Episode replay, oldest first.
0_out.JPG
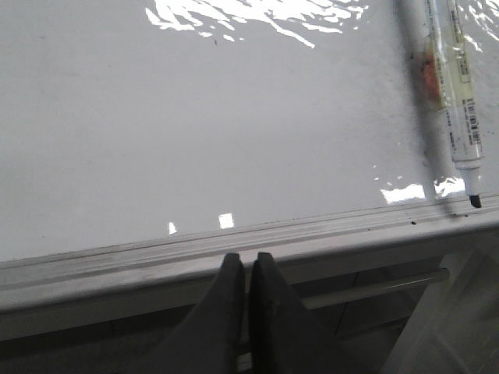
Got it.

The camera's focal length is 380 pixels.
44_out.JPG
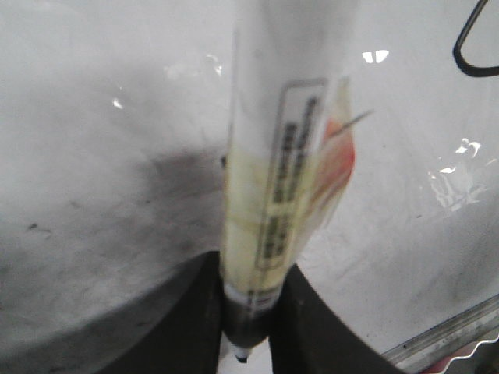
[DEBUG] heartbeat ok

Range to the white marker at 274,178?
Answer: 80 millimeters
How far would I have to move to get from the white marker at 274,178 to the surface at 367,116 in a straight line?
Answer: 72 millimeters
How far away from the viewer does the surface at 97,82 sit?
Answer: 93 millimeters
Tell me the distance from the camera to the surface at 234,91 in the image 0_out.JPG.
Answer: 186 millimeters
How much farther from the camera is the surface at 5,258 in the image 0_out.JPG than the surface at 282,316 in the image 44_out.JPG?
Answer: 66 millimeters
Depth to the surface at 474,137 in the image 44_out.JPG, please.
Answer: 171 millimeters
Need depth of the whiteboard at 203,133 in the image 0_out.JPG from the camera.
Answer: 180 millimeters
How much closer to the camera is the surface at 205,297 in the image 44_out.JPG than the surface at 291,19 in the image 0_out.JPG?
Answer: 113 millimeters
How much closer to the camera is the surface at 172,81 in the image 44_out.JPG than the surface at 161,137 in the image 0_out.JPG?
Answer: 73 millimeters
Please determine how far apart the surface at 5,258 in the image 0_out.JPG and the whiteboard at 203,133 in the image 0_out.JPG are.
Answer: 95 millimeters
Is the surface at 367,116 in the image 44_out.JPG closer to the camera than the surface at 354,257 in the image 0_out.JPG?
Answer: Yes
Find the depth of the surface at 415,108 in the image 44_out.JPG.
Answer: 148 millimeters
